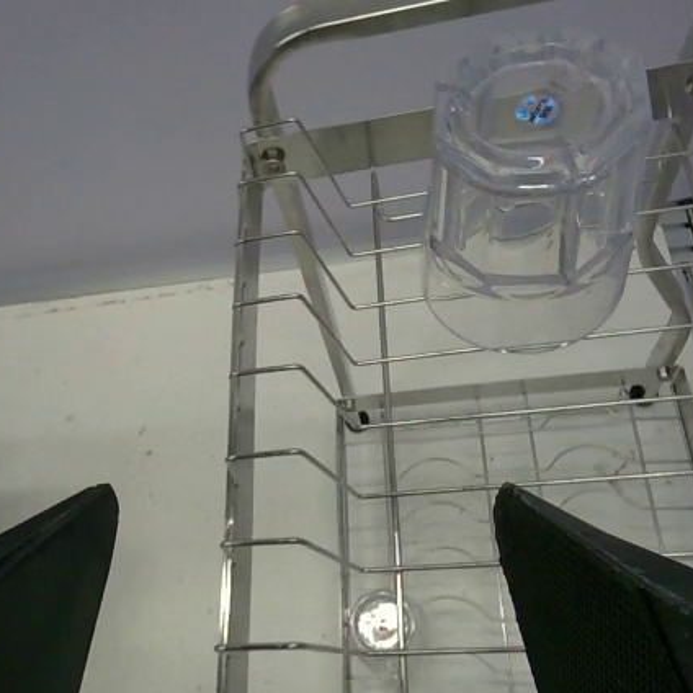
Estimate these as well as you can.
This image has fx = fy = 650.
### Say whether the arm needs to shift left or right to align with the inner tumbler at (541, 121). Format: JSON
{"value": "right"}

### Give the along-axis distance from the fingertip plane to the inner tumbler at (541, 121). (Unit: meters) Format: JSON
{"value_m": 0.111}

